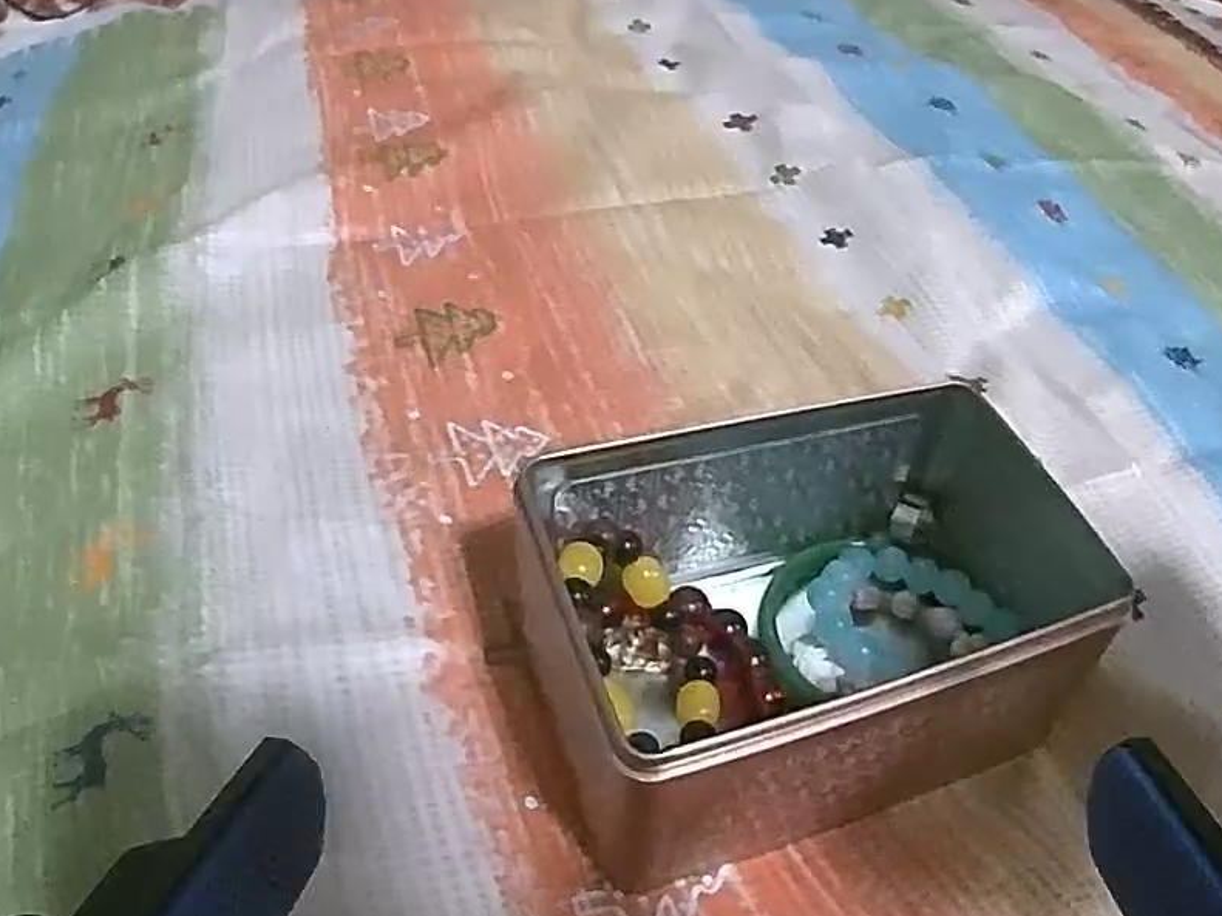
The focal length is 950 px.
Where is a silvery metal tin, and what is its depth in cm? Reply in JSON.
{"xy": [844, 706], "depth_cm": 19.6}
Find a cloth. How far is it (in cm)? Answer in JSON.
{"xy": [226, 428], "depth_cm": 31.5}
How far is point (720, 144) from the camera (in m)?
0.49
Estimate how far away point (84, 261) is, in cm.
37.4
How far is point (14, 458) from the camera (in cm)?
29.1
